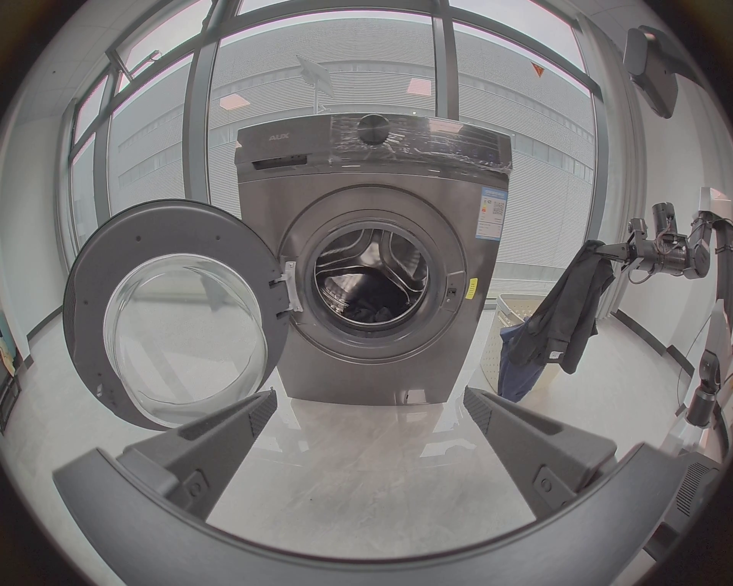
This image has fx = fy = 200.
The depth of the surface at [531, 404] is 23 inches.
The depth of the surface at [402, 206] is 15 inches.
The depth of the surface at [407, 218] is 15 inches.
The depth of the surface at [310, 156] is 13 inches.
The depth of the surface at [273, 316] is 16 inches.
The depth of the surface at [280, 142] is 12 inches.
